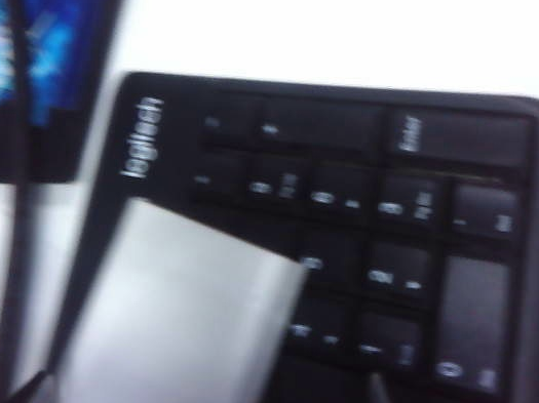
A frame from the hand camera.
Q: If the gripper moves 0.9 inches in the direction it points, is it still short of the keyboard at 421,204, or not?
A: Yes.
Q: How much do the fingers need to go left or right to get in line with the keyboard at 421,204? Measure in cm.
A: 5.4 centimetres to the right.
